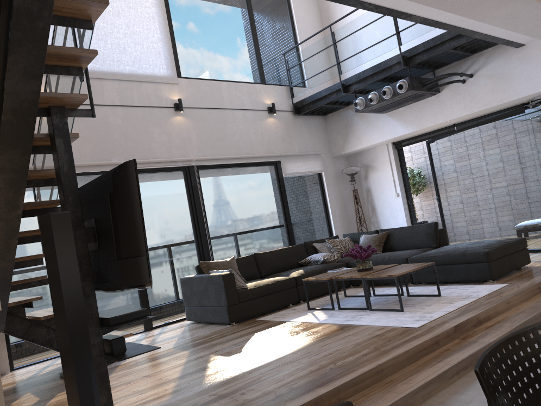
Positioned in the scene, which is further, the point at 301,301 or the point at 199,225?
the point at 199,225

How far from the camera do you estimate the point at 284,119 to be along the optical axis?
26.2 ft

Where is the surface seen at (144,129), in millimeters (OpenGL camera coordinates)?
(-1654, 971, -6350)

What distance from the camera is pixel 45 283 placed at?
4.43 meters

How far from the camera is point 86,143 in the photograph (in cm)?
583

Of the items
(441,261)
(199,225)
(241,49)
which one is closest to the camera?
(441,261)

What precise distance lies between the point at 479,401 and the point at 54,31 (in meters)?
3.90

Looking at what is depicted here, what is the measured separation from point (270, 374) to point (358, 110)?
4.82 metres

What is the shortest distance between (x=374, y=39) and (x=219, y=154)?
8.95ft

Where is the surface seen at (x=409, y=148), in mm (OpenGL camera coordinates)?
(3317, 1292, -11477)

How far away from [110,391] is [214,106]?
4833 mm

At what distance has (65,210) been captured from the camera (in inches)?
121

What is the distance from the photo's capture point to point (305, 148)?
819cm

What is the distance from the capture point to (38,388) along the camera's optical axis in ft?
13.2

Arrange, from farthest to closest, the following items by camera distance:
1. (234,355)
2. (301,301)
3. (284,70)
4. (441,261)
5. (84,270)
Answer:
(284,70) > (301,301) > (441,261) > (234,355) > (84,270)

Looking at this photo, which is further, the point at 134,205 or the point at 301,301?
the point at 301,301

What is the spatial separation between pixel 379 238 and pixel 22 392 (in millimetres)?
4749

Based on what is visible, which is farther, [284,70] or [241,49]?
[284,70]

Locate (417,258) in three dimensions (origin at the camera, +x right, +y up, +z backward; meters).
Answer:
(1.76, -0.66, -5.75)

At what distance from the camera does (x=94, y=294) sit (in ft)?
10.2

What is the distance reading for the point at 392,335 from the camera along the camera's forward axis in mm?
3721

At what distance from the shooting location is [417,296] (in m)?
5.05

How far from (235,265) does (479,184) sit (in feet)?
13.7
